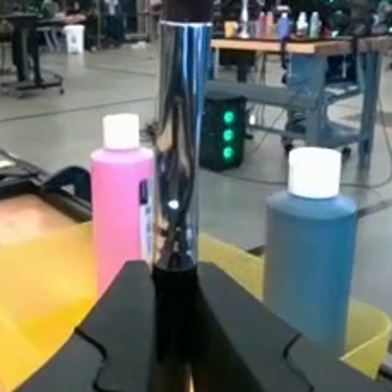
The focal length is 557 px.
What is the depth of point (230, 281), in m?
0.096
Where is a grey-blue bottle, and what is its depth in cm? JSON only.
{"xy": [312, 247], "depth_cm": 25.3}
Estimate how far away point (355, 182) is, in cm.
340.4
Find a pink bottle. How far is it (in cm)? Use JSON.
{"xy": [120, 206], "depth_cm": 40.1}
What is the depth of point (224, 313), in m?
0.081
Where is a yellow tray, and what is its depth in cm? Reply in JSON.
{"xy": [26, 300], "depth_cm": 45.6}
